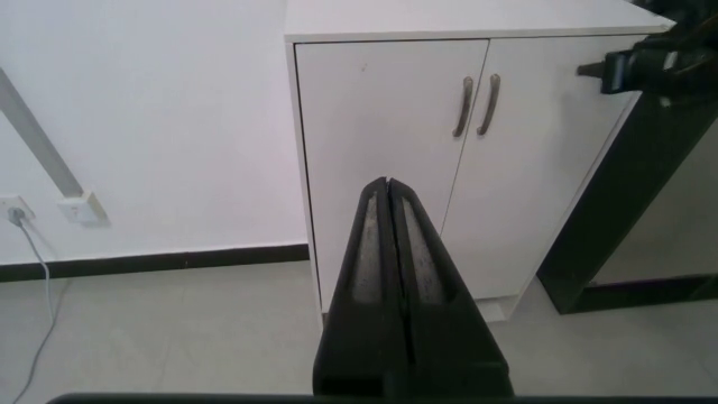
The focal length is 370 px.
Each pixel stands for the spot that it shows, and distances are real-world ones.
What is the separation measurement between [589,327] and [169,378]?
1014 mm

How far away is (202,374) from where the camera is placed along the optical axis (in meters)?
0.828

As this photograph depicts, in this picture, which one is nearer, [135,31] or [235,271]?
[135,31]

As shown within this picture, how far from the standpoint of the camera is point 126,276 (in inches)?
39.16

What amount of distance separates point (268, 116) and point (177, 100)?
0.169m

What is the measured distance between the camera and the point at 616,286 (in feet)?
2.918

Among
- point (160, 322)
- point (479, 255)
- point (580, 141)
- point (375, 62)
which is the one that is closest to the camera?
point (375, 62)

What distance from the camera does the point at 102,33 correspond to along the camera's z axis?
61.1 cm

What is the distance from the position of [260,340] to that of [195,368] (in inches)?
5.97

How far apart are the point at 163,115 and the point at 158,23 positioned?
0.172 m

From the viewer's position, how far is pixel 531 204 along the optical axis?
63.4cm

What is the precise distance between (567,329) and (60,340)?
1.239m

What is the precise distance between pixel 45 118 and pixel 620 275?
124.4 centimetres

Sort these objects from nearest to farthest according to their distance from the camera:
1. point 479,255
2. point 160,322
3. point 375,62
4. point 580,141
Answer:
point 375,62 → point 580,141 → point 479,255 → point 160,322

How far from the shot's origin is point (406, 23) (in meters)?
0.420

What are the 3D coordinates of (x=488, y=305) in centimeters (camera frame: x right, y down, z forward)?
(32.5, 25.4, 92.9)

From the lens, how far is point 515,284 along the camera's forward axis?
0.808 m

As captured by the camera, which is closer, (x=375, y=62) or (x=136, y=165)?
(x=375, y=62)

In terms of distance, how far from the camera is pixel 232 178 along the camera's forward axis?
32.89 inches

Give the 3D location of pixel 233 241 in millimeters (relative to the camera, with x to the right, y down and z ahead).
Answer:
(-329, 97, 970)

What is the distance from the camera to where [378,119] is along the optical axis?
0.475 metres

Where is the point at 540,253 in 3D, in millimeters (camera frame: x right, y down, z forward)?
(359, 96, 733)

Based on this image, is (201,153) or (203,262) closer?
(201,153)
